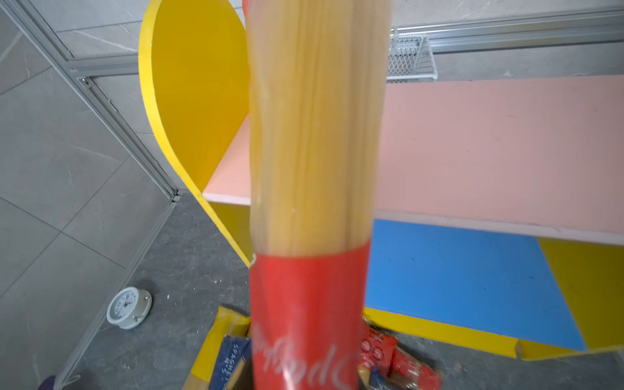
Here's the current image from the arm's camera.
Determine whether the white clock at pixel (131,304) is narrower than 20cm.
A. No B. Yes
B.

